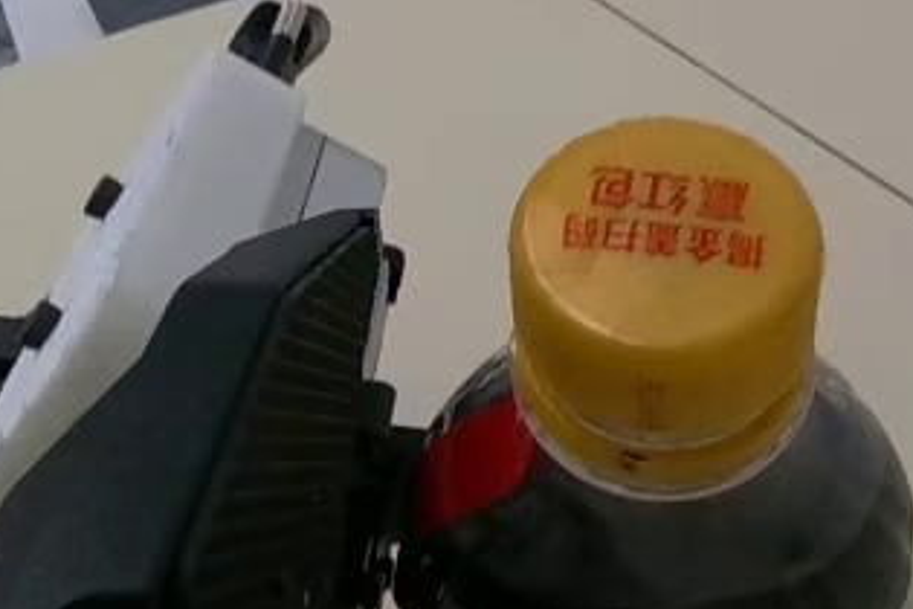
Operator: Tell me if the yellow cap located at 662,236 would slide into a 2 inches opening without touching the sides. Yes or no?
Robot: yes
